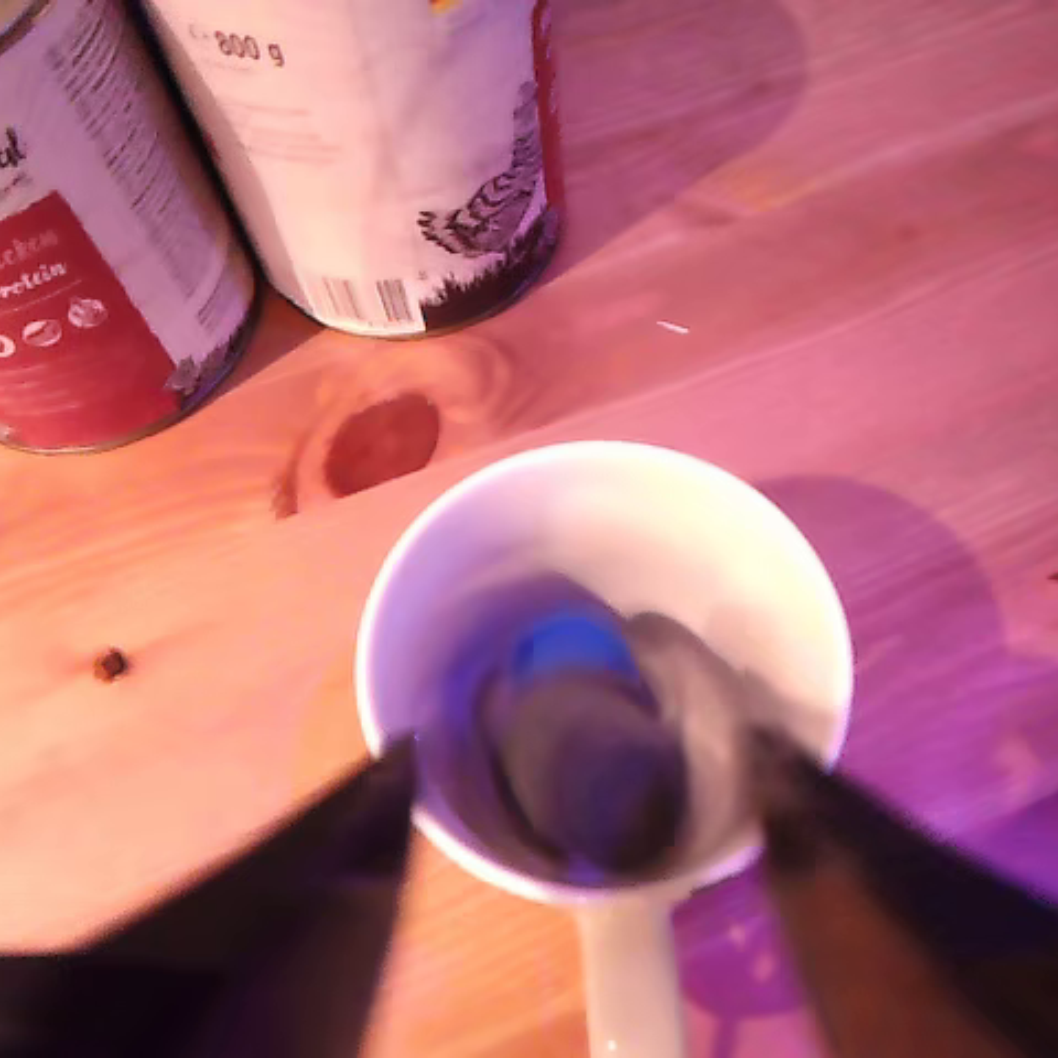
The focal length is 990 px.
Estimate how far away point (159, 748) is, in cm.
24.7
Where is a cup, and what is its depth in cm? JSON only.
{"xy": [629, 527], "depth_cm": 19.6}
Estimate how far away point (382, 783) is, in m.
0.110
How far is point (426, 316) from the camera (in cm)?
28.8
